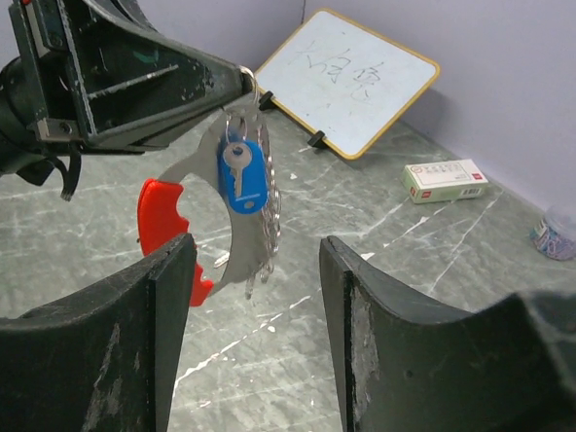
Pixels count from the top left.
If a perception system reported the red oblong fob's side relative to the gripper in the camera view with left and right swapped by a bug, which side would it report, right or left?
Answer:
Right.
If the image were flipped top to bottom before planning, on which side, left or right, would the red oblong fob appear?
Answer:
Left.
